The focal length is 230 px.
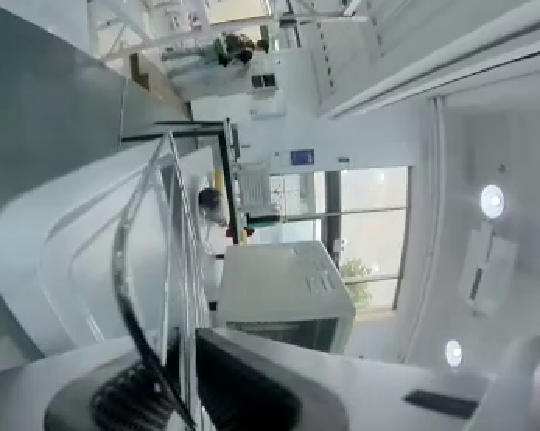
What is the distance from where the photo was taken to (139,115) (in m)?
1.767

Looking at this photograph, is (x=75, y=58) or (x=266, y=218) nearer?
(x=75, y=58)

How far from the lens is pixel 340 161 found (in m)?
4.761

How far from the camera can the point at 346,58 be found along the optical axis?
11.749 feet

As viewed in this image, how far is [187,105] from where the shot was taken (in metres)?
3.923

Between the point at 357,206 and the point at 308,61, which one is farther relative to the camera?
the point at 357,206

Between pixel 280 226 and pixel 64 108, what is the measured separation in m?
4.527

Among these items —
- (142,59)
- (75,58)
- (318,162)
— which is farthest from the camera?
(318,162)

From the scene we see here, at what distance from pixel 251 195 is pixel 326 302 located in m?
1.537

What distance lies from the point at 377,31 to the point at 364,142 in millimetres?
2354

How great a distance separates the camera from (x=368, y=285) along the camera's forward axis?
5.591 metres

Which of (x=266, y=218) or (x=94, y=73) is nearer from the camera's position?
(x=94, y=73)

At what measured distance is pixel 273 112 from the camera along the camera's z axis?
424.6 centimetres

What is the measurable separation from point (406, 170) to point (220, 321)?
5748 mm

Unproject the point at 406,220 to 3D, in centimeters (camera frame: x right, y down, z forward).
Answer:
(310.5, 10.5, 538.2)

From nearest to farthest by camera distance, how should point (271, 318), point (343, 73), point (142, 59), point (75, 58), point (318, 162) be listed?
point (271, 318)
point (75, 58)
point (142, 59)
point (343, 73)
point (318, 162)

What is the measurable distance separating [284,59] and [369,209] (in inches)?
136.15

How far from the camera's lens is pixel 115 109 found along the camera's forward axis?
137.9 cm

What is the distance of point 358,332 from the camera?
17.854 ft

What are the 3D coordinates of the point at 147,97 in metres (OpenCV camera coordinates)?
(-1.157, -1.216, 1.979)

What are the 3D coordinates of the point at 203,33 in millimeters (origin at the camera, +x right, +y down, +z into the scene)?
(-333, -1131, 1203)

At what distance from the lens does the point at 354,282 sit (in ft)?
18.196

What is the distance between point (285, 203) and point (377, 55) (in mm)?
3038
